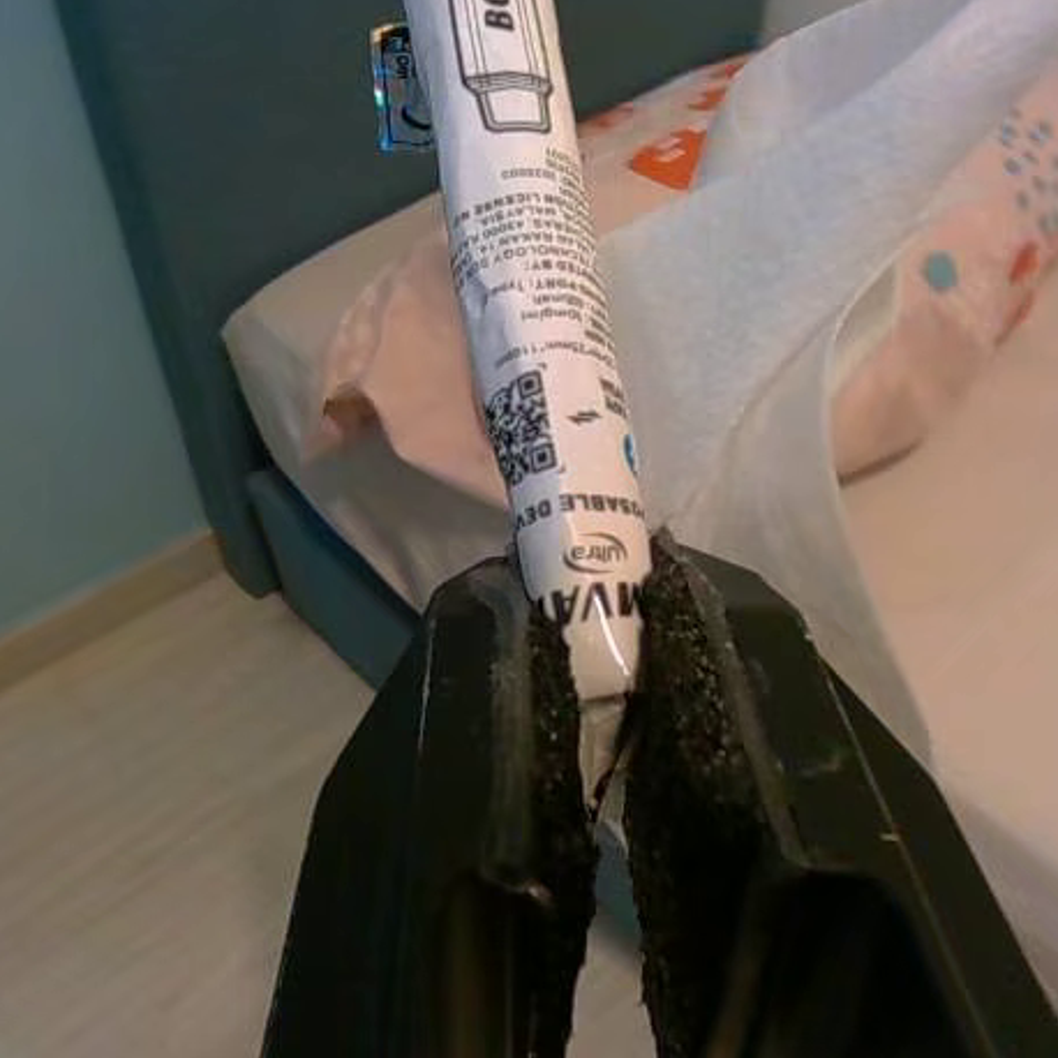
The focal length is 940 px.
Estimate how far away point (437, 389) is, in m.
0.621
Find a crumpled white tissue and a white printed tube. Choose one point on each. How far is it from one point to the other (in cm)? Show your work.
Crumpled white tissue: at (800, 255), depth ≈ 11.9 cm
White printed tube: at (516, 255), depth ≈ 10.5 cm
Offset across the image ≈ 3.7 cm
Depth offset = 11.9 − 10.5 = 1.4 cm
Straight-line distance = √(offset across the image² + depth offset²) = √(3.7² + 1.4²) = 4.0 cm
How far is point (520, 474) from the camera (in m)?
0.094
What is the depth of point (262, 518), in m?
0.988
